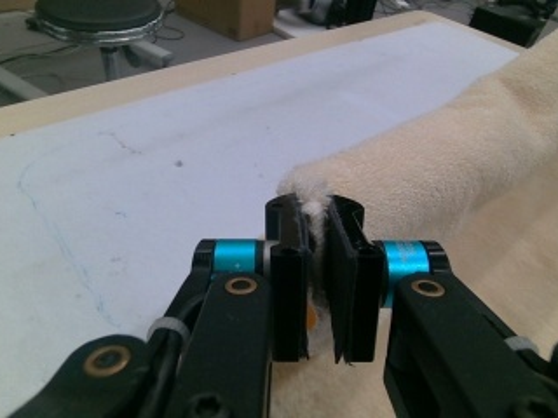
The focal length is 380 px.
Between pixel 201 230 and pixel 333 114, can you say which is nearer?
pixel 201 230

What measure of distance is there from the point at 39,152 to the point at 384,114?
0.289 m

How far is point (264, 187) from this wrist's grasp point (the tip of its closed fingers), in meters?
0.151

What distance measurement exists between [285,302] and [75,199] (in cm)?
20.1

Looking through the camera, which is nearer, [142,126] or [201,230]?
[201,230]

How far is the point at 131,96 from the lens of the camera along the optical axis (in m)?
0.328

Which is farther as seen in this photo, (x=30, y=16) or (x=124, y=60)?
(x=30, y=16)

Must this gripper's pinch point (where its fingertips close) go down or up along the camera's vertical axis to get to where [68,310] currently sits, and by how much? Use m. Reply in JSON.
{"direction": "down", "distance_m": 0.042}

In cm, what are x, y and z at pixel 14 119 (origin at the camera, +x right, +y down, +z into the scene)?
(-20.4, -6.9, 28.7)

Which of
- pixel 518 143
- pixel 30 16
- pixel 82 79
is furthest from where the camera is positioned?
pixel 30 16

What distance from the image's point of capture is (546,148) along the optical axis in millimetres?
216

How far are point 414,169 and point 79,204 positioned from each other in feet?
0.632

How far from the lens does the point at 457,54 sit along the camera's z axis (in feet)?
1.646

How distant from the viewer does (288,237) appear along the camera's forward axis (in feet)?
0.274

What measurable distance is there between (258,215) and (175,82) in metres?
0.187

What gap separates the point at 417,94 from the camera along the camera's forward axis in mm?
399

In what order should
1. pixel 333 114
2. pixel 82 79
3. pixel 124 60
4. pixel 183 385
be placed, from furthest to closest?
pixel 82 79 → pixel 124 60 → pixel 333 114 → pixel 183 385

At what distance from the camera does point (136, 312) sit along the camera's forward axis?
0.603ft

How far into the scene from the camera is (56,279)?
19.1 cm

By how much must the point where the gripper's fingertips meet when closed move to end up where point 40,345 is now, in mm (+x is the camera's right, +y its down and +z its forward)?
(-115, 54, 53)

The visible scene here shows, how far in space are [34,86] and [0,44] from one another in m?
0.561

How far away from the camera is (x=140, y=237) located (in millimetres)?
217

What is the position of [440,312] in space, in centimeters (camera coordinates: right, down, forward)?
(2.7, 1.7, 6.3)

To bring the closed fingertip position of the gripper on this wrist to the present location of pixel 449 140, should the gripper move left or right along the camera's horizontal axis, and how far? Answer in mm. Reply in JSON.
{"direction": "right", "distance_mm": 75}

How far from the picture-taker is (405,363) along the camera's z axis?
70mm

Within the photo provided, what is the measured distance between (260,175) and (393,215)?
0.145m

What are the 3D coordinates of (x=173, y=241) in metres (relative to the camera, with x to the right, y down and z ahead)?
(-0.061, 0.019, 0.218)
